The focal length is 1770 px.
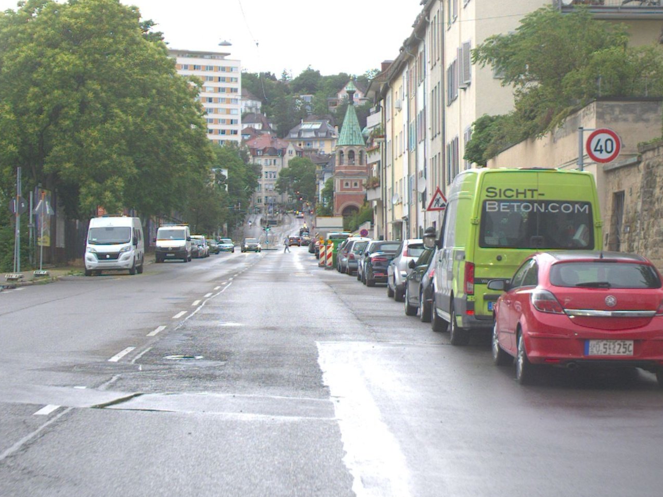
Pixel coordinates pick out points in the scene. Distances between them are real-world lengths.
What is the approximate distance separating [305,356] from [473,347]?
2859 mm

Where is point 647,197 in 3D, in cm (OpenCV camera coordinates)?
(682, -110, 3819)

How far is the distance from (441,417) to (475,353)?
7951 mm

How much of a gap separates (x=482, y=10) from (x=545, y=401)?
55.9 metres

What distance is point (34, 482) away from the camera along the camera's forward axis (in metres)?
10.6

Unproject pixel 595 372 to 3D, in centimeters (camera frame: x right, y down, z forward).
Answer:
(266, 125, 1789)

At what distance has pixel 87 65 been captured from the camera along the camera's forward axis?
76.6m

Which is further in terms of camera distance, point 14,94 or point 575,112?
point 14,94

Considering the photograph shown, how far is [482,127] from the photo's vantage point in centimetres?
7117

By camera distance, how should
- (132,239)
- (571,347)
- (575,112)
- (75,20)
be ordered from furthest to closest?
(75,20)
(132,239)
(575,112)
(571,347)

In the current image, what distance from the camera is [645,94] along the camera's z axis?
136 ft

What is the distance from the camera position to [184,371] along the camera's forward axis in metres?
19.3

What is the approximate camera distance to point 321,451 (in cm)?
1241

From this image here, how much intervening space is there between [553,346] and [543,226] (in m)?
5.93

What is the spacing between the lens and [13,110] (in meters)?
77.1

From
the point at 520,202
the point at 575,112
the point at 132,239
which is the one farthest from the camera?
the point at 132,239

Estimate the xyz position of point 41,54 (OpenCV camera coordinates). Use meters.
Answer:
(-12.47, -8.29, 76.14)

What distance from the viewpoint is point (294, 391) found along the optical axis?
56.1 feet

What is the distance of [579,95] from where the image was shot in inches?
1783

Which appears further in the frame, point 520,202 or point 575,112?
point 575,112

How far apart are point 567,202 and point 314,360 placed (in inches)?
185

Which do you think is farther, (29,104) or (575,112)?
(29,104)

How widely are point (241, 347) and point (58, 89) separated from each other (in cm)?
5536
